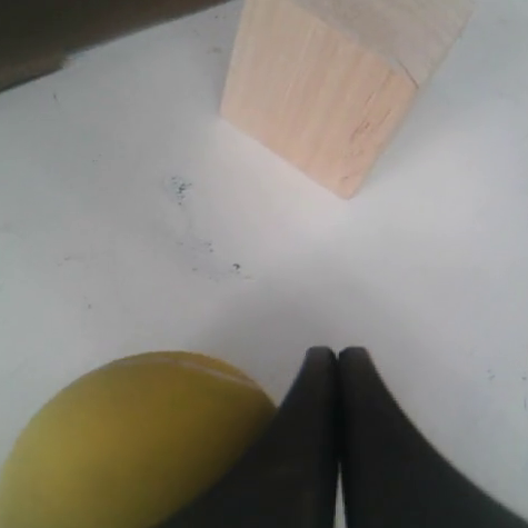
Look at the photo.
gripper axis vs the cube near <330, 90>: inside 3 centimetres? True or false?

False

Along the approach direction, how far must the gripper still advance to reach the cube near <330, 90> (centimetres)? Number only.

8.3

